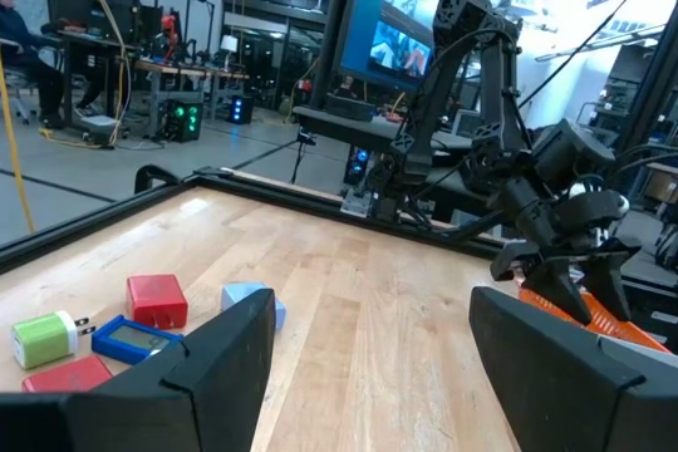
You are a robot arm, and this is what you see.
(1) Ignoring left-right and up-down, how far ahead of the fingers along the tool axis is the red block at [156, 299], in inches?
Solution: 8.9 in.
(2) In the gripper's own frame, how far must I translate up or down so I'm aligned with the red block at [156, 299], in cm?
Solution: 12.8 cm down.
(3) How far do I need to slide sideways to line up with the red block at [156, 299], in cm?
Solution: 17.1 cm left.
